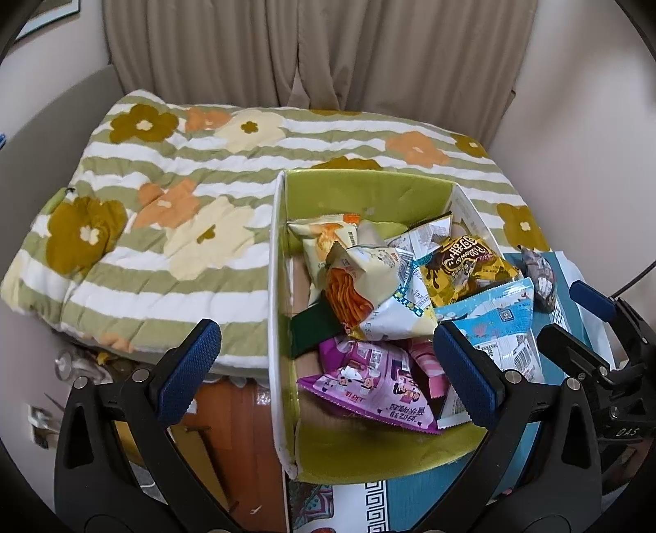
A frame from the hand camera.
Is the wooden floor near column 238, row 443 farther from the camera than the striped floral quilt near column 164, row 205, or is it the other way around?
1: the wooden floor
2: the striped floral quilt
1
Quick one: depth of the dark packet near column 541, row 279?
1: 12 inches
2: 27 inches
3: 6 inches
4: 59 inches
1
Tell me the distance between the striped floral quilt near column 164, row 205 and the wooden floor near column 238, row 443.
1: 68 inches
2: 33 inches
2
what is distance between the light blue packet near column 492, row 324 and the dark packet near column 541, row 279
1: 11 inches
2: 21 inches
1
